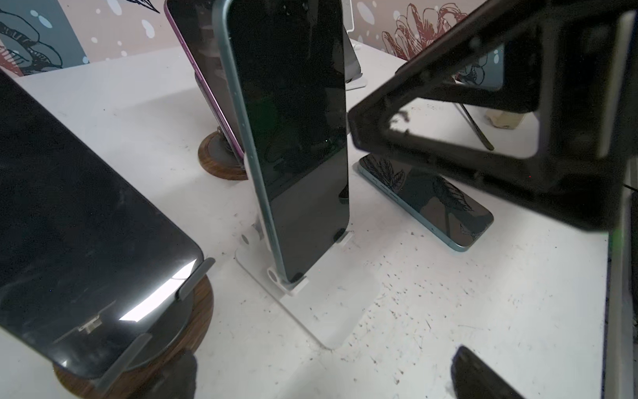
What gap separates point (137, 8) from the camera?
19.24 inches

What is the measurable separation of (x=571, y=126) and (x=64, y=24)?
0.64 metres

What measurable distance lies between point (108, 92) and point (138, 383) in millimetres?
386

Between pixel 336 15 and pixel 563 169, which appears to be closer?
pixel 563 169

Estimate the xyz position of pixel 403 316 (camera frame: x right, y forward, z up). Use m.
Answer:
(0.065, 0.202, -0.085)

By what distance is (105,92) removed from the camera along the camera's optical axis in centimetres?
38.3

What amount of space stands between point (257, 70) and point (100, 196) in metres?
0.10

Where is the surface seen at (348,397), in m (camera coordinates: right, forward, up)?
(0.019, 0.163, -0.117)

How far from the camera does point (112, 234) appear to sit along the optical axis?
13.3 cm

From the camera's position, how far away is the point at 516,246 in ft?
0.86

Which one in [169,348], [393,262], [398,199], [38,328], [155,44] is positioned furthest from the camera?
[155,44]

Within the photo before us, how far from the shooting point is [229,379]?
0.537 feet

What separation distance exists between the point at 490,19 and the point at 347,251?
0.19m

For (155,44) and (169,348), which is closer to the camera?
(169,348)

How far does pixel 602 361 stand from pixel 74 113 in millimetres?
583

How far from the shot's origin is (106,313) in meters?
0.12

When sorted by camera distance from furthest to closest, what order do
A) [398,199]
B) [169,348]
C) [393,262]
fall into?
1. [398,199]
2. [393,262]
3. [169,348]

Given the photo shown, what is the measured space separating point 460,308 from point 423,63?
0.20 meters

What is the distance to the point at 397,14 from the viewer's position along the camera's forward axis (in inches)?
25.36

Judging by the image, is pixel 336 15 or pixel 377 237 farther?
pixel 377 237

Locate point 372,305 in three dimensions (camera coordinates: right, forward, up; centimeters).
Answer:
(4.2, 20.5, -7.8)

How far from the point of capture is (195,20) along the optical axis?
0.806 feet

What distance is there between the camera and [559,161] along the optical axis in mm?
70
